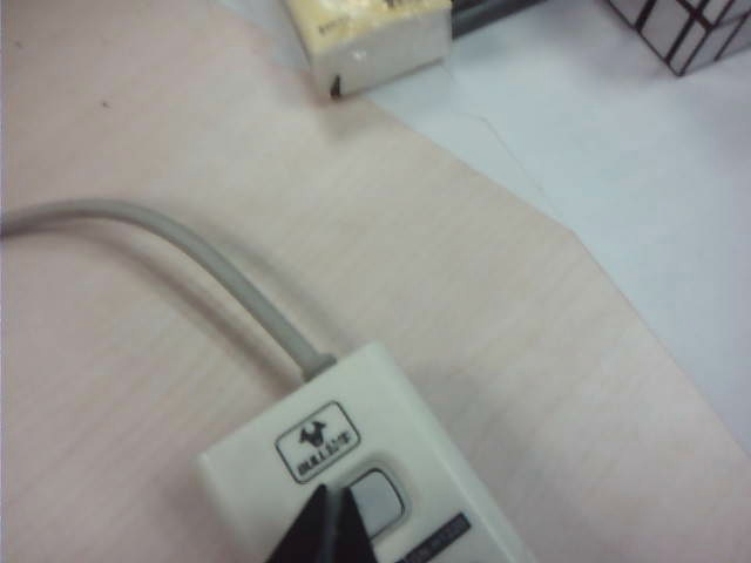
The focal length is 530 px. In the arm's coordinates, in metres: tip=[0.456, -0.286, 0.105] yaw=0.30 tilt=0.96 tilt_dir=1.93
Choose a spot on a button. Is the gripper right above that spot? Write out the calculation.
Button: pixel (377, 497)
Spot straight below the gripper: (354, 507)
Gap right in the picture ≈ 0.006 m
Gap up in the picture ≈ 0.002 m
Picture right, in the arm's axes = (cos(yaw), sin(yaw)) = (cos(0.30), sin(0.30)) = (0.955, 0.296)
Picture up, in the arm's axes = (-sin(yaw), cos(yaw)) = (-0.296, 0.955)
Move = gap right × picture right + gap up × picture up = 0.006 × (0.955, 0.296) + 0.002 × (-0.296, 0.955) = (0.005, 0.004) m
New position = tip + move = (0.456, -0.286) + (0.005, 0.004) = (0.461, -0.282) m
Length of the move = √(0.005² + 0.004²) = 0.006 m
Lined up (within 0.02 m)? 0.006 < 0.02, so yes
